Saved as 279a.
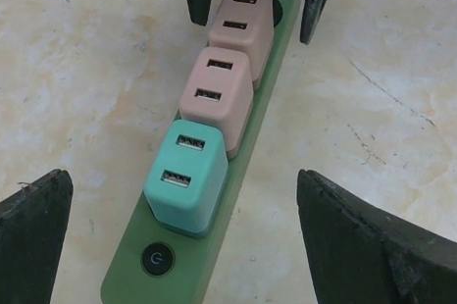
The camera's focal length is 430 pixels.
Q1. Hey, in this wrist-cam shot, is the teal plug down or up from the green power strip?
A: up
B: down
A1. A

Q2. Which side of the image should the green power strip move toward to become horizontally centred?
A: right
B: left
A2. A

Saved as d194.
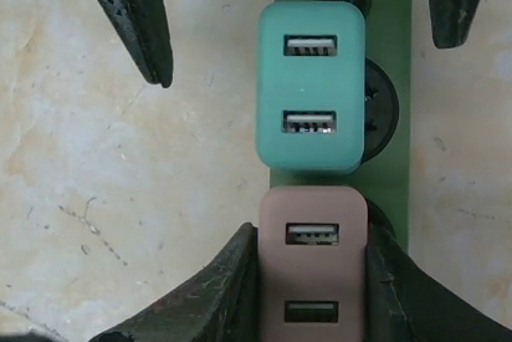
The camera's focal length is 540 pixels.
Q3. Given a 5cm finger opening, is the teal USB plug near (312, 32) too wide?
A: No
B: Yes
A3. A

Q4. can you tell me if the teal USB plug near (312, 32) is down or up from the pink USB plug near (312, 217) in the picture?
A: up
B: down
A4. A

